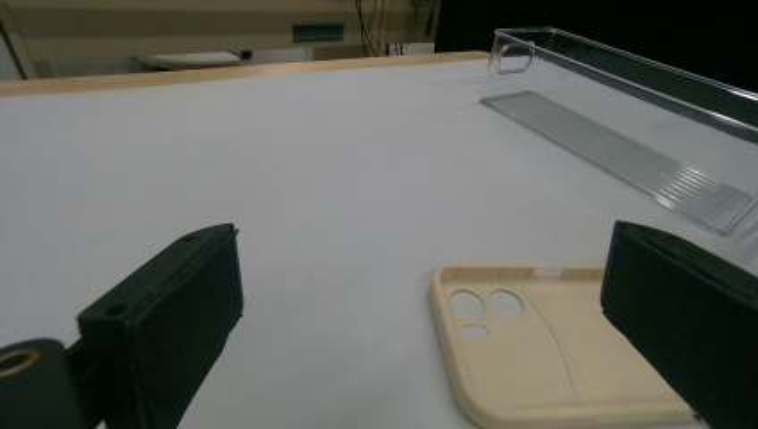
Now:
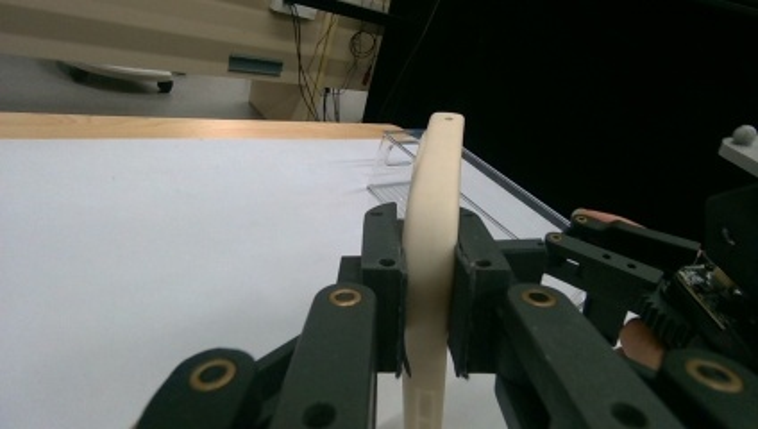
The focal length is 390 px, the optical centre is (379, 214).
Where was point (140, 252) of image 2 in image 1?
[281, 167]
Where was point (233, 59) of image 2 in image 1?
[296, 29]
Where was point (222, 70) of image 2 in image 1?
[288, 41]
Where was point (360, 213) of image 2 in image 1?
[483, 123]
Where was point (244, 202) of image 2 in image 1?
[363, 121]
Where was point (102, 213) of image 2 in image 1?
[237, 138]
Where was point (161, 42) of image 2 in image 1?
[229, 22]
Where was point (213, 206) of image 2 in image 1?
[335, 126]
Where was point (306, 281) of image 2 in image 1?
[450, 183]
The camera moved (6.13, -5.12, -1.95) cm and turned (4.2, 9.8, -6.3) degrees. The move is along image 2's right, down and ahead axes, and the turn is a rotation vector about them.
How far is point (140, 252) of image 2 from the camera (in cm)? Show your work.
In image 1: (281, 167)
Lens distortion: small
Corrected for the turn = (281, 167) rotated by (-4.2, -9.8, 6.3) degrees = (212, 179)
Parallax in y = 179 − 252 = -73 px
Pixels from centre = 179 − 214 = -35 px
Depth = (focal length × move down − pixels from centre × move ahead) / parallax = (390 × (-5.12) − (-35) × (-1.95)) / (-73) = (-1996.8 − 68.25) / (-73) = -2065.05 / (-73) = 28.3 cm
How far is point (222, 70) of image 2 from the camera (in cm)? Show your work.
In image 1: (288, 41)
Lens distortion: small
Corrected for the turn = (288, 41) rotated by (-4.2, -9.8, 6.3) degrees = (237, 54)
Parallax in y = 54 − 70 = -16 px
Pixels from centre = 54 − 214 = -160 px
Depth = (focal length × move down − pixels from centre × move ahead) / parallax = (390 × (-5.12) − (-160) × (-1.95)) / (-16) = (-1996.8 − 312) / (-16) = -2308.8 / (-16) = 144.3 cm
